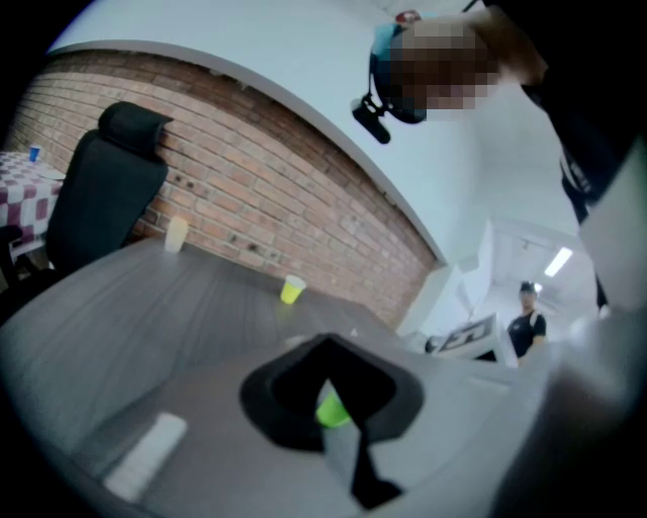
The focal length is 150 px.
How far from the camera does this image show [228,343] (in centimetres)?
23.0

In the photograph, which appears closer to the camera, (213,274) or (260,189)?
(213,274)

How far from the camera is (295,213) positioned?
0.619 metres

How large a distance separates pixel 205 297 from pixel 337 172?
2.217 ft

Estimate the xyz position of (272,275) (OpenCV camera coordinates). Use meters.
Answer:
(-0.230, 0.075, 0.648)

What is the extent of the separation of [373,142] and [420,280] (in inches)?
47.31

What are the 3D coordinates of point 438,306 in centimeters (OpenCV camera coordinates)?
(107.1, 45.0, 122.0)

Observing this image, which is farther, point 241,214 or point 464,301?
point 464,301

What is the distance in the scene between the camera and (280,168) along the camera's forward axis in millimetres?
536

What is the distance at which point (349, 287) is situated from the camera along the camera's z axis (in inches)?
34.59

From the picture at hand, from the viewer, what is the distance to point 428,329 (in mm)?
1282

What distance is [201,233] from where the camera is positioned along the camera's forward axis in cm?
48.3

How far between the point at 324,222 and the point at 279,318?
17.99 inches

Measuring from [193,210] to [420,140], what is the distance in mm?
1117

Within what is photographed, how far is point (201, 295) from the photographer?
0.962ft

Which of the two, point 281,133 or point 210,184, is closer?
point 210,184

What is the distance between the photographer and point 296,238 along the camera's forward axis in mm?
653
